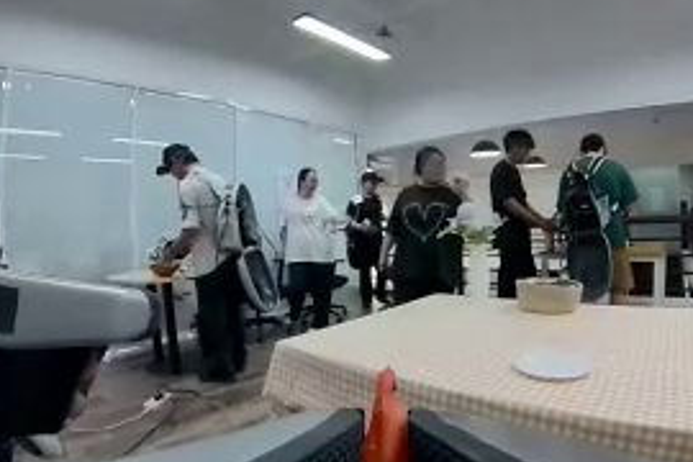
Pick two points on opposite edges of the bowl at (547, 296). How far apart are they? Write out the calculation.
Real span ≈ 19.9 cm
Edge pixels: (517, 296), (581, 296)
Span in the image = 581 - 517 = 64 px
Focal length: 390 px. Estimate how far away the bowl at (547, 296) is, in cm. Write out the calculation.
Distance from the camera = focal length · real span / span in the image = 390 · 19.9 / 64 = 121.3 cm
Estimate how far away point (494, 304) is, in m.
1.313
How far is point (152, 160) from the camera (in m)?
3.177
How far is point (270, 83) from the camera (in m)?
4.263
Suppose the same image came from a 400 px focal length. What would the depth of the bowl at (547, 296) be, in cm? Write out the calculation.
Distance from the camera = focal length · real span / span in the image = 400 · 19.9 / 64 = 124.4 cm
